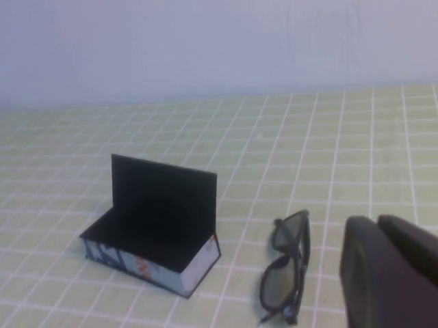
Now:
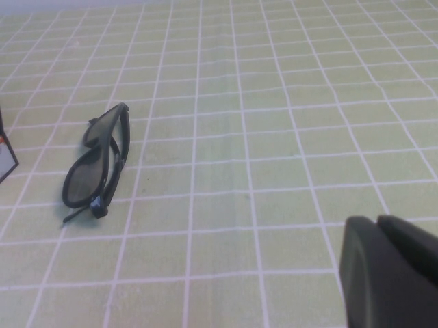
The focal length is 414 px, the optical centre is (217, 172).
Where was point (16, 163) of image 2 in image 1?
[219, 254]
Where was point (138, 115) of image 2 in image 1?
[316, 219]
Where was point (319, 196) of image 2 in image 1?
out of view
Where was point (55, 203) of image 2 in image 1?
[251, 300]
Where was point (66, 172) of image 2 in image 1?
[258, 270]
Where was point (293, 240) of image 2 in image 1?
out of view
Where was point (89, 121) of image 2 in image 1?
[275, 221]
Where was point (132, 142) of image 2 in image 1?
[312, 247]
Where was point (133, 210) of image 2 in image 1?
[316, 320]
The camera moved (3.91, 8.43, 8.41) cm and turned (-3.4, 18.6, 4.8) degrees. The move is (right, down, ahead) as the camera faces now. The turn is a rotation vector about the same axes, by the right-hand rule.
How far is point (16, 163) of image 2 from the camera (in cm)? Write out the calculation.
Match in image 1: (219, 254)
Lens distortion: small
Without the rotation = (219, 254) rotated by (3.4, -18.6, -4.8) degrees = (87, 237)
Parallax in y = 237 - 163 = 74 px
Pixels from centre = 237 - 172 = 65 px
Depth = (focal length * move down - pixels from centre * move ahead) / parallax = (414 * 8.43 - 65 * 8.41) / 74 = (3490.02 - 546.65) / 74 = 2943.37 / 74 = 39.8 cm
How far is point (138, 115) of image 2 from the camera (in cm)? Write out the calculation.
Match in image 1: (316, 219)
Lens distortion: small
Without the rotation = (316, 219) rotated by (3.4, -18.6, -4.8) degrees = (182, 191)
Parallax in y = 191 - 115 = 76 px
Pixels from centre = 191 - 172 = 19 px
Depth = (focal length * move down - pixels from centre * move ahead) / parallax = (414 * 8.43 - 19 * 8.41) / 76 = (3490.02 - 159.79) / 76 = 3330.23 / 76 = 43.8 cm
